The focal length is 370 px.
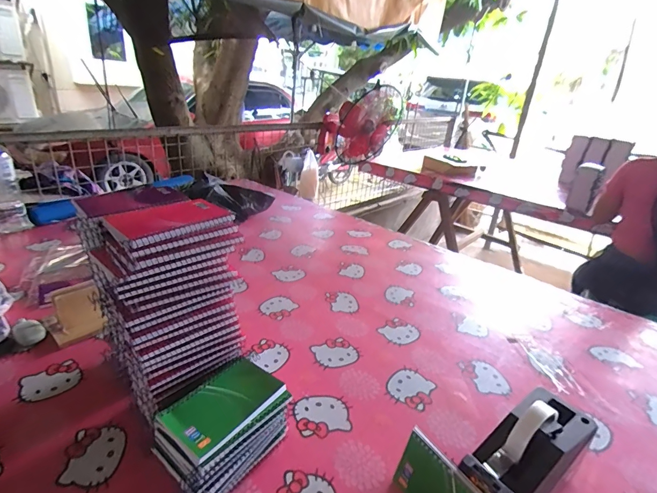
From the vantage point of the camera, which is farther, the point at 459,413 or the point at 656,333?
the point at 656,333

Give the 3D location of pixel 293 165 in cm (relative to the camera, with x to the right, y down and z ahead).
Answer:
(-18.8, -42.8, 193.3)

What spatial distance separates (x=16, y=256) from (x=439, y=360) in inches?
40.54

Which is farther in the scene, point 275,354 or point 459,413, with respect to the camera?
point 275,354

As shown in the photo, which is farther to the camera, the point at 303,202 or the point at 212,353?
the point at 303,202

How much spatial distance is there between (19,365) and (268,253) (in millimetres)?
580

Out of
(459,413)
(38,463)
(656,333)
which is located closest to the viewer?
(38,463)

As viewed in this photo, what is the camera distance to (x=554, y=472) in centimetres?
42.3

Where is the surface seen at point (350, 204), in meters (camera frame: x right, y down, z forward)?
(0.147, -0.284, 2.514)

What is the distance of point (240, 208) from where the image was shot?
121.6cm

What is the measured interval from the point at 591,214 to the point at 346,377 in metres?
1.55

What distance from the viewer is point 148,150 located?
143.7cm

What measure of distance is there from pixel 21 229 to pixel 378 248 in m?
1.04

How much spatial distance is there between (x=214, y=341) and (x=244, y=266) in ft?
1.50

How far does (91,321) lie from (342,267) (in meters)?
0.58

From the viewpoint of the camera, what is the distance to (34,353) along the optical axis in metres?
0.61

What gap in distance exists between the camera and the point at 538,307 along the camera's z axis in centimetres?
91.1

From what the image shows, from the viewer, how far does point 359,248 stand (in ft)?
3.64

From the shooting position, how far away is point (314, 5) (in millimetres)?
2082

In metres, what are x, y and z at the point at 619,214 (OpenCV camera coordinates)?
(1.162, -0.128, 1.508)

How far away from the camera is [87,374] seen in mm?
576

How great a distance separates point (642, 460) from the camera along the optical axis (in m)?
0.54

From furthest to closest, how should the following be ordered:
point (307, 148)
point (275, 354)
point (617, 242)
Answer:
point (307, 148) → point (617, 242) → point (275, 354)
